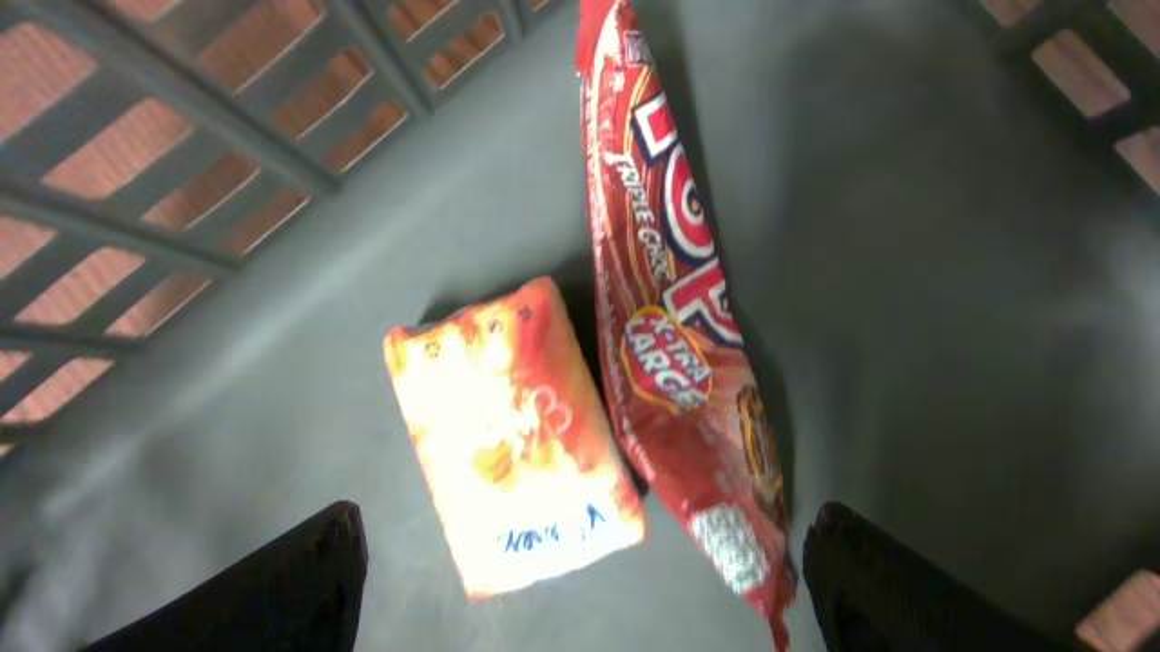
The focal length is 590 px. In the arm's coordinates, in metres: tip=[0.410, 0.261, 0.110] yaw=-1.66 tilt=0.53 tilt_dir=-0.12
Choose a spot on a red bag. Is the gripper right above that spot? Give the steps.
Red bag: at (691, 424)
Going straight down, the gripper lands at: (577, 475)
Offset right in the picture ≈ 0.030 m
Offset up in the picture ≈ 0.013 m
Picture right, in the arm's axes = (cos(yaw), sin(yaw)) = (cos(-1.66), sin(-1.66)) = (-0.089, -0.996)
Picture up, in the arm's axes = (-sin(yaw), cos(yaw)) = (0.996, -0.089)
Move = offset right × picture right + offset up × picture up = 0.030 × (-0.089, -0.996) + 0.013 × (0.996, -0.089) = (0.010, -0.031) m
Target = tip + move = (0.410, 0.261) + (0.010, -0.031) = (0.420, 0.230) m
Length of the move = √(0.010² + (-0.031)²) = 0.033 m
Lined up (within 0.02 m)? 0.033 ≥ 0.02, so no
